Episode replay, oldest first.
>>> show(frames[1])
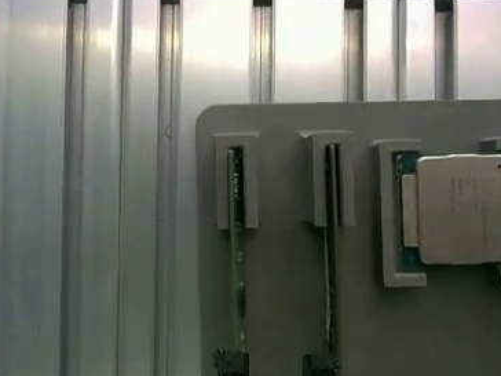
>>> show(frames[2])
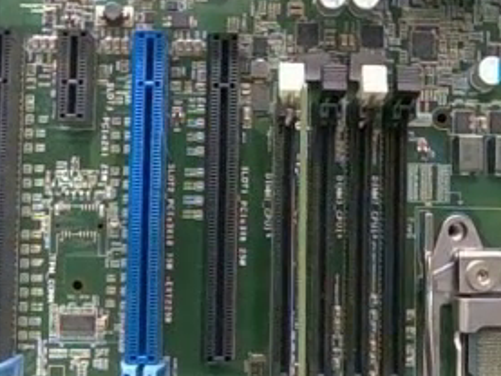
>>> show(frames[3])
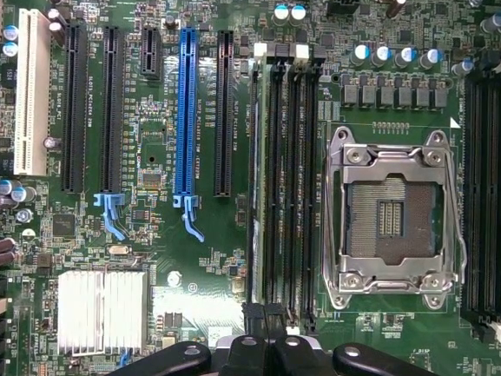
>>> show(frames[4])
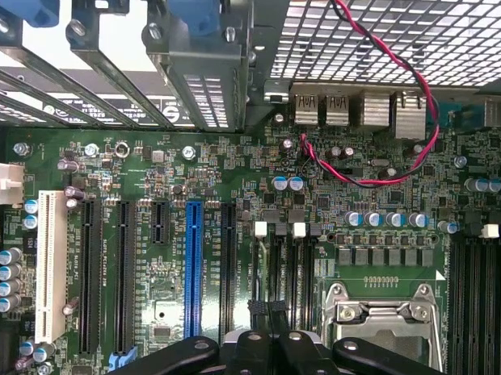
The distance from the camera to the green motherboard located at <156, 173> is 0.20 m.
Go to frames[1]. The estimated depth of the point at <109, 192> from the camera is 0.23 m.
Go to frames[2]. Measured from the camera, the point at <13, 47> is 0.20 m away.
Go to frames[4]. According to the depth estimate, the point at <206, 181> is 0.20 m from the camera.
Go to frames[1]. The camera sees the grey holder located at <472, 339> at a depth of 0.23 m.
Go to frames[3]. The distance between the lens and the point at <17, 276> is 0.19 m.
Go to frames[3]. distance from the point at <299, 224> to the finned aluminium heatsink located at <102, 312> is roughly 0.12 m
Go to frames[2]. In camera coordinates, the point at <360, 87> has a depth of 0.19 m.
